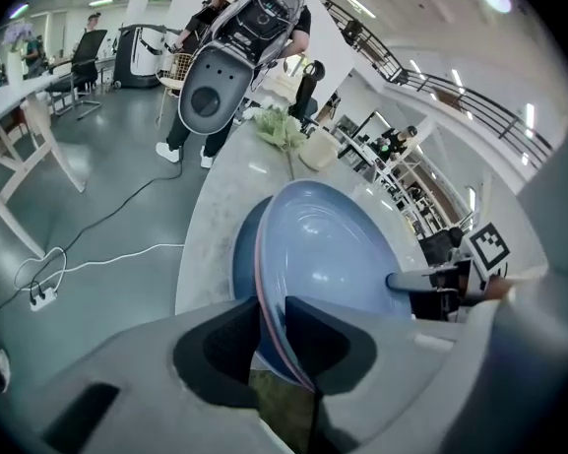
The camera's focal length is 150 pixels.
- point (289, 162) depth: 34cm
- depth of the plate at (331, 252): 18cm
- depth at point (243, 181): 23cm
